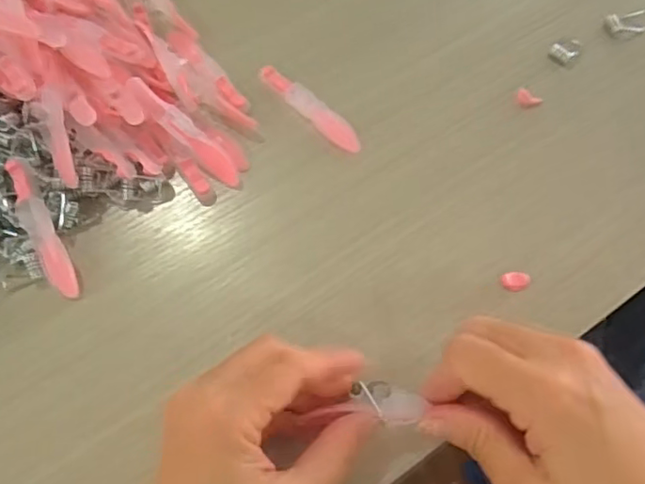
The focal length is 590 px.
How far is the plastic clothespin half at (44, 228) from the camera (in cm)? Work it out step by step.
Edges: (8, 159), (72, 299)
Physical size ≈ 8.1 cm
Apparent size = √((72 - 8)² + (299 - 159)²) = 154 px
Depth = focal length · physical size / apparent size = 590 · 8.1 / 154 = 31.0 cm
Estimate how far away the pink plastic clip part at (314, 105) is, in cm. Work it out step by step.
Edges: (261, 68), (360, 149)
Physical size ≈ 7.7 cm
Apparent size = √((360 - 261)² + (149 - 68)²) = 128 px
Depth = focal length · physical size / apparent size = 590 · 7.7 / 128 = 35.5 cm
